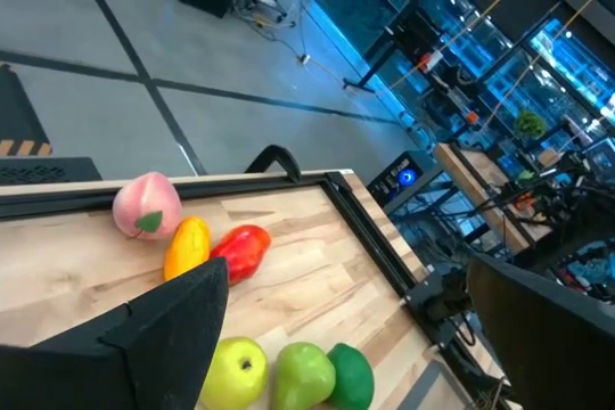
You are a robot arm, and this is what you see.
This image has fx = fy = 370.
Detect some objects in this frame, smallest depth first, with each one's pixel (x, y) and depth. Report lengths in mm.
- green apple: [237, 374]; 369 mm
- green pear: [305, 377]; 426 mm
- pink peach: [152, 191]; 431 mm
- red pepper: [244, 248]; 496 mm
- wooden workbench: [488, 170]; 2314 mm
- green plant: [527, 124]; 2615 mm
- black box with blue light: [403, 172]; 2833 mm

